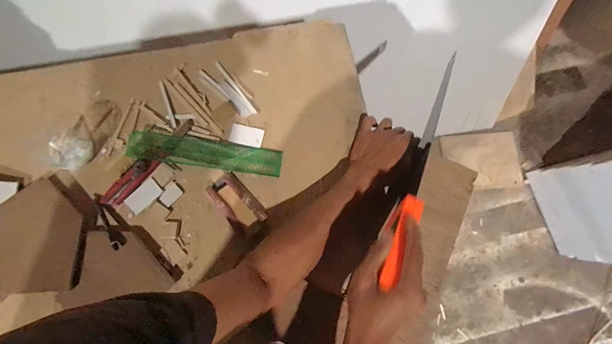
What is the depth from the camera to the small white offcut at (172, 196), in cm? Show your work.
Edge pixels: (161, 203), (179, 185)
Actual span across the line of sight ≈ 4.2 cm
Apparent span = √((179 − 161)² + (203 − 185)²) = 25 px
Focal length ≈ 280 px
Distance = focal length × actual span / apparent span = 280 × 4.2 / 25 = 47.0 cm
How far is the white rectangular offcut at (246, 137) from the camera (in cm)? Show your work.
Edge pixels: (230, 132), (263, 139)
Actual span across the line of sight ≈ 5.8 cm
Apparent span = √((263 − 230)² + (139 − 132)²) = 34 px
Distance = focal length × actual span / apparent span = 280 × 5.8 / 34 = 47.8 cm
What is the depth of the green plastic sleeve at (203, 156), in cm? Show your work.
Edge pixels: (126, 142), (281, 162)
Actual span across the line of sight ≈ 25.7 cm
Apparent span = √((281 − 126)² + (162 − 142)²) = 156 px
Distance = focal length × actual span / apparent span = 280 × 25.7 / 156 = 46.1 cm
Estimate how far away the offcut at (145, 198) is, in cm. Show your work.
Edge pixels: (129, 209), (157, 183)
Actual span across the line of sight ≈ 6.2 cm
Apparent span = √((157 − 129)² + (209 − 183)²) = 38 px
Distance = focal length × actual span / apparent span = 280 × 6.2 / 38 = 45.7 cm
